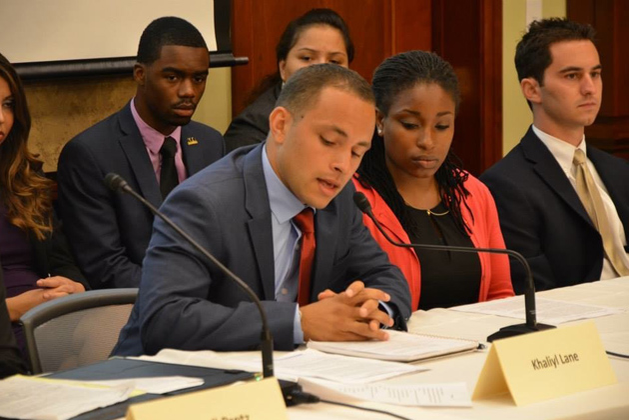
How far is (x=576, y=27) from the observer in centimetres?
701

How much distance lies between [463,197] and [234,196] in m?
1.62

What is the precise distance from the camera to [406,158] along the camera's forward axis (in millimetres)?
5364

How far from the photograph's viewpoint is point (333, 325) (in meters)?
3.86

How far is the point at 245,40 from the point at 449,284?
314 cm

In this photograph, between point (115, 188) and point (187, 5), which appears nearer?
point (115, 188)

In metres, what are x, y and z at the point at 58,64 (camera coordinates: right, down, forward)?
(-1.00, -0.57, 6.97)

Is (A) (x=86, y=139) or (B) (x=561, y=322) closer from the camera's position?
(B) (x=561, y=322)

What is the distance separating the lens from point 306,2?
27.8ft

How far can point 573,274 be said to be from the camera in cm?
637

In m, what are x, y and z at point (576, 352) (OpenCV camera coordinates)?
(0.48, 0.26, 3.31)

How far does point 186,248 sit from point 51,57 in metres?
3.28

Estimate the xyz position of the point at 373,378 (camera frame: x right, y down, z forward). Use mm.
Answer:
(109, 307, 3274)

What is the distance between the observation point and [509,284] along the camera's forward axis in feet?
18.1

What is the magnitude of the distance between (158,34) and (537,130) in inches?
58.0

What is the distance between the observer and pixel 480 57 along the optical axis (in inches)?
371

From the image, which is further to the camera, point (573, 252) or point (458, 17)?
point (458, 17)

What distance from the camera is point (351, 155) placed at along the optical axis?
4.19 meters

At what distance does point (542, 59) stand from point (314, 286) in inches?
112

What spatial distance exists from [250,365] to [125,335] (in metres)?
0.70

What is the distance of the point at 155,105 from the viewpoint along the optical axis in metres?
6.41

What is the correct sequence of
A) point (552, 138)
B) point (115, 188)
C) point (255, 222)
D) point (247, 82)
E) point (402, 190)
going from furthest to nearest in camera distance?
1. point (247, 82)
2. point (552, 138)
3. point (402, 190)
4. point (255, 222)
5. point (115, 188)

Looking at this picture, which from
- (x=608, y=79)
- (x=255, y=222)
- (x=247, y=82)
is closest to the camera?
(x=255, y=222)
